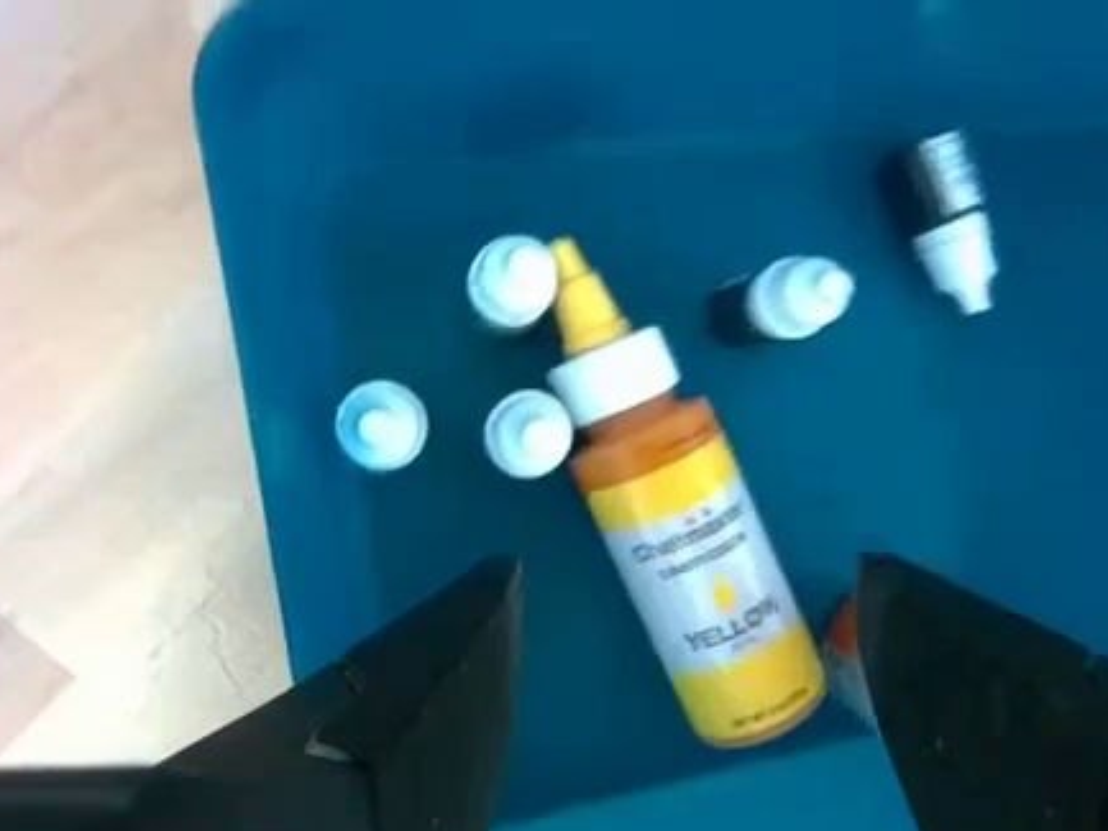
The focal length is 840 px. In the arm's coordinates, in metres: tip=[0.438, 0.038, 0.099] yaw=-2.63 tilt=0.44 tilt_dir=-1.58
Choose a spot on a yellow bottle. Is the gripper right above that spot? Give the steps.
Yellow bottle: pixel (684, 553)
Spot straight below the gripper: (576, 535)
Error right in the picture ≈ 0.019 m
Error up in the picture ≈ -0.001 m
Picture right, in the arm's axes = (cos(yaw), sin(yaw)) = (cos(-2.63), sin(-2.63)) = (-0.872, -0.490)
Picture up, in the arm's axes = (-sin(yaw), cos(yaw)) = (0.490, -0.872)
Move = error right * picture right + error up * picture up = 0.019 * (-0.872, -0.490) + (-0.001) * (0.490, -0.872) = (-0.017, -0.008) m
New position = tip + move = (0.438, 0.038) + (-0.017, -0.008) = (0.421, 0.030) m
Length of the move = sqrt((-0.017)^2 + (-0.008)^2) = 0.019 m
Lined up (within 0.02 m)? 0.019 < 0.02, so yes
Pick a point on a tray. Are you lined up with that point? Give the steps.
Tray: pixel (415, 551)
Spot straight below the gripper: (576, 535)
Error right in the picture ≈ -0.040 m
Error up in the picture ≈ -0.003 m
Picture right, in the arm's axes = (cos(yaw), sin(yaw)) = (cos(-2.63), sin(-2.63)) = (-0.872, -0.490)
Picture up, in the arm's axes = (-sin(yaw), cos(yaw)) = (0.490, -0.872)
Move = error right * picture right + error up * picture up = -0.040 * (-0.872, -0.490) + (-0.003) * (0.490, -0.872) = (0.033, 0.022) m
New position = tip + move = (0.438, 0.038) + (0.033, 0.022) = (0.471, 0.060) m
Length of the move = sqrt(0.033^2 + 0.022^2) = 0.040 m
Lined up (within 0.02 m)? 0.040 >= 0.02, so no
